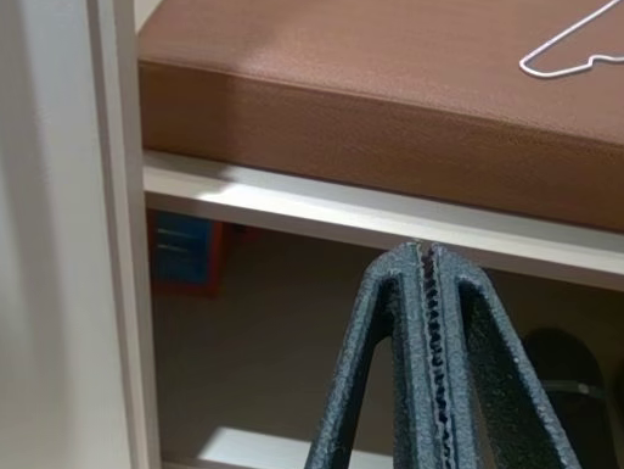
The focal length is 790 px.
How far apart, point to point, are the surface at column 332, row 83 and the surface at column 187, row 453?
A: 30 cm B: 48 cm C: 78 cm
B
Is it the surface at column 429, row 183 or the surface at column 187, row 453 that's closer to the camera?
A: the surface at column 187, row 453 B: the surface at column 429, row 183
B
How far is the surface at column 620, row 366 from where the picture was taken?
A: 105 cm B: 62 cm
A
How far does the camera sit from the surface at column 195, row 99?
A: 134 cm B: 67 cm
B
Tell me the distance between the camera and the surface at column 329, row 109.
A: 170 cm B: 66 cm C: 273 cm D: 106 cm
B
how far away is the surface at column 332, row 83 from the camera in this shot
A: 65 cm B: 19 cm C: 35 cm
A
